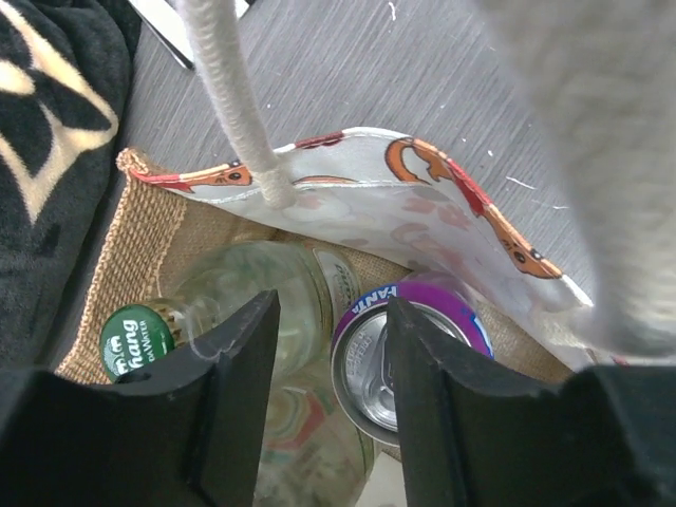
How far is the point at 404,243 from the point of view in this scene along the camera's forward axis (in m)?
0.22

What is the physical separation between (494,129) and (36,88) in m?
0.28

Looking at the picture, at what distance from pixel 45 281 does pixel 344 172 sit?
23.8 cm

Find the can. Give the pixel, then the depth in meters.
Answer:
(367, 367), 0.153 meters

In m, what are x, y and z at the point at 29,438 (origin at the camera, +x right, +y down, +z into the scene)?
(-0.024, 0.014, 0.032)

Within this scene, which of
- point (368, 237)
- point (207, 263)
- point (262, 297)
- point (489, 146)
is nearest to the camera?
point (262, 297)

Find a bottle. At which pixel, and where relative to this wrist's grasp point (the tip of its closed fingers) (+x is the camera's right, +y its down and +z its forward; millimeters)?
(254, 280), offset (-29, -8, 5)

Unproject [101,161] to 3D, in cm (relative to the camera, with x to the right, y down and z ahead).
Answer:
(-16.8, -6.7, 29.1)

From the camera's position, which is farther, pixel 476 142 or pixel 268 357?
pixel 476 142

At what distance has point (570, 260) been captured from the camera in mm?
236

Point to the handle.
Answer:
[227,95]

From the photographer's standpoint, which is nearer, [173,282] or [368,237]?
[173,282]

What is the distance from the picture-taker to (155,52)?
0.32m

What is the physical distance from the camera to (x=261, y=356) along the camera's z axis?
0.10 meters

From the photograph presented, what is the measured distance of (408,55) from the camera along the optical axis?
0.856 ft

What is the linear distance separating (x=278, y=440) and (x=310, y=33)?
0.833 feet

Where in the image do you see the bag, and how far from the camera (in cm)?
(359, 201), 16.7 cm

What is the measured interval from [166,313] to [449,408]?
85 mm

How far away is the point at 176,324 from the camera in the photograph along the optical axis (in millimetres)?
115

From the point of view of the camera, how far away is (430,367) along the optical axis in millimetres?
85

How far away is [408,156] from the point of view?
5.13 inches
